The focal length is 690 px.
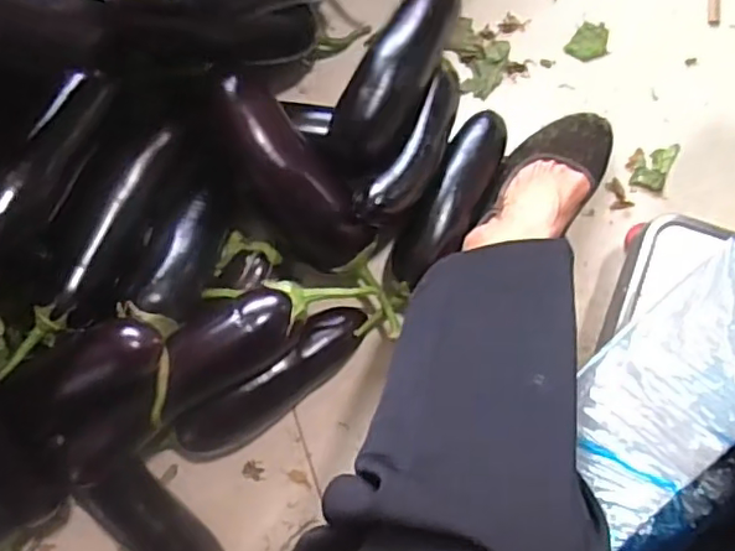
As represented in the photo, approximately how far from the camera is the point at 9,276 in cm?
57.7

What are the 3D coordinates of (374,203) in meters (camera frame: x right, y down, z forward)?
(0.006, -0.062, 0.597)

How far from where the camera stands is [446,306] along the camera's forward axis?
44.6cm

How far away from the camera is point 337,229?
622mm

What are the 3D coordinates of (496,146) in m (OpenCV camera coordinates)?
(0.123, -0.123, 0.664)

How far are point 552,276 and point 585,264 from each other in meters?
0.257

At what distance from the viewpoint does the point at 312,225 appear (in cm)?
62.1

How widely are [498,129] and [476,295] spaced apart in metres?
0.272

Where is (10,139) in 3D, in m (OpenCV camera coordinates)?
(-0.264, -0.101, 0.500)

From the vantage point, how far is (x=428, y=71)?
0.625 m

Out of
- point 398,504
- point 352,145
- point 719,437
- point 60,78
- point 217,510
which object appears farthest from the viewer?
point 217,510

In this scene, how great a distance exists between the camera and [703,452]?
38.5 cm

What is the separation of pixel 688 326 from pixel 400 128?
0.303 meters

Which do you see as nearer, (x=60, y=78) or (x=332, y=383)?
(x=60, y=78)

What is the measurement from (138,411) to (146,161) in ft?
0.726

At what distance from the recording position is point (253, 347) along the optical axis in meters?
0.614

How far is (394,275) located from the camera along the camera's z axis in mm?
657

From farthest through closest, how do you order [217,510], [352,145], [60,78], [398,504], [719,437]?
[217,510] > [352,145] > [60,78] > [719,437] > [398,504]

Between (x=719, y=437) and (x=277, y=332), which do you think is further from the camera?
(x=277, y=332)

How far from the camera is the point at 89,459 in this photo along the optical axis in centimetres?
58.1

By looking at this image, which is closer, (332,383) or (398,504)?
(398,504)

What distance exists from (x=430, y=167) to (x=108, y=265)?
0.300 m

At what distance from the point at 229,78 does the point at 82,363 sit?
0.884 ft
